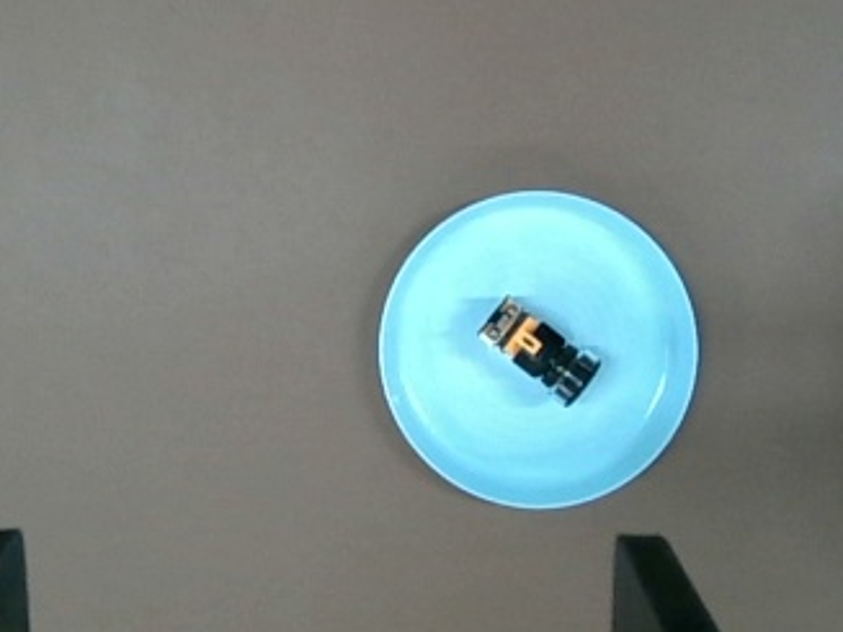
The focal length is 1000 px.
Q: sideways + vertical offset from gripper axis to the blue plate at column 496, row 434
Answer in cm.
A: Right: 8 centimeters; down: 11 centimeters
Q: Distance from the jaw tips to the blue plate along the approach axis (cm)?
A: 43 centimeters
